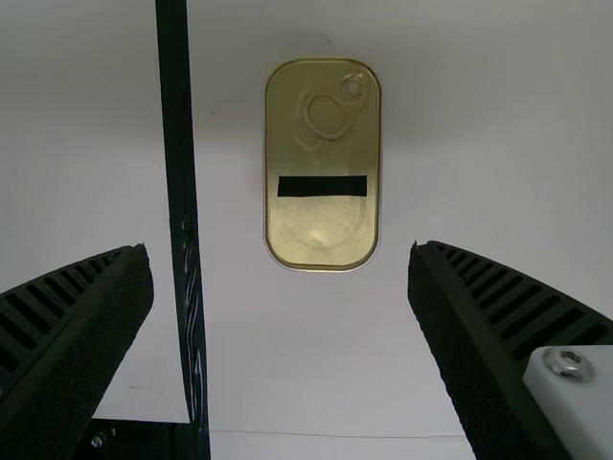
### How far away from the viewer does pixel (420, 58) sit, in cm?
roughly 21.5 centimeters

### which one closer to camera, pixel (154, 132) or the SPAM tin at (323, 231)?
the SPAM tin at (323, 231)

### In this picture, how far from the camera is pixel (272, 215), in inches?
roughly 7.3 inches

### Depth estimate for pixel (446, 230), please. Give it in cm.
roughly 22.8 centimeters

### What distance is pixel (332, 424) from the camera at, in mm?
roughly 250 millimeters

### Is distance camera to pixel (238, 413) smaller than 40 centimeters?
yes

